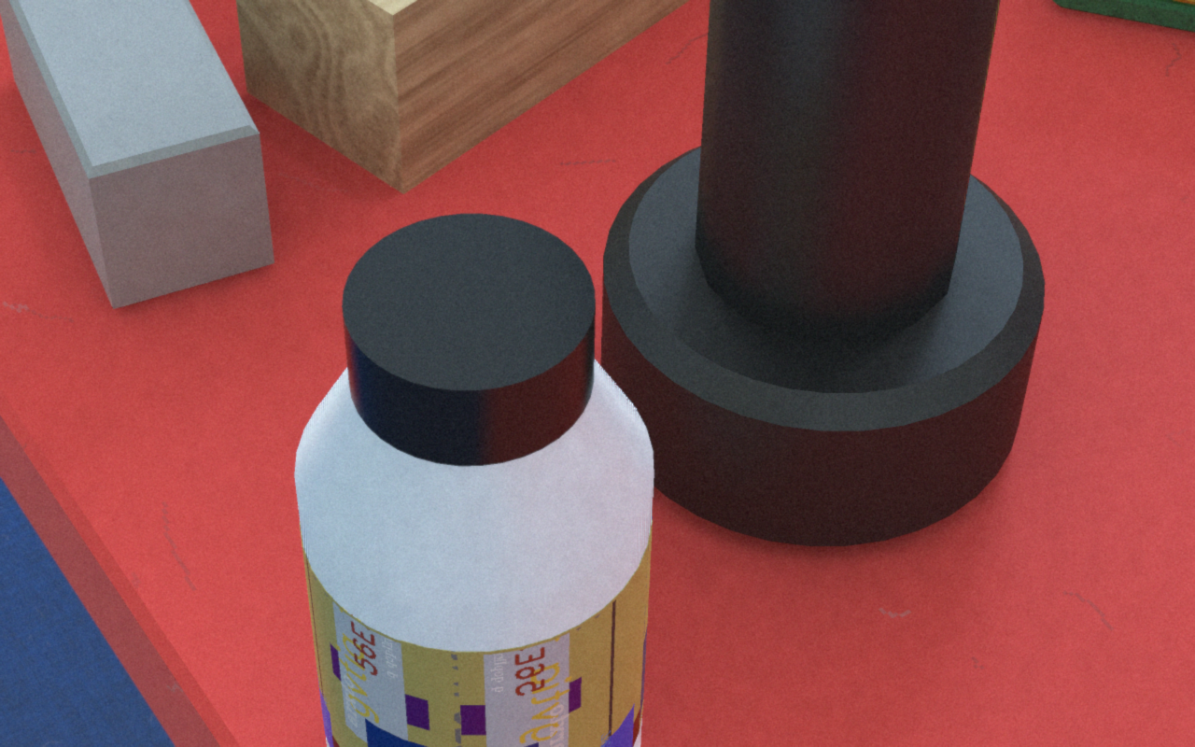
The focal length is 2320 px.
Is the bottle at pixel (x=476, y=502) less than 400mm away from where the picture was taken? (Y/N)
Y.
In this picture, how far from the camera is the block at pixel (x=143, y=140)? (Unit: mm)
389mm.
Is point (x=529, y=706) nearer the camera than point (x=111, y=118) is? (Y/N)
Y.
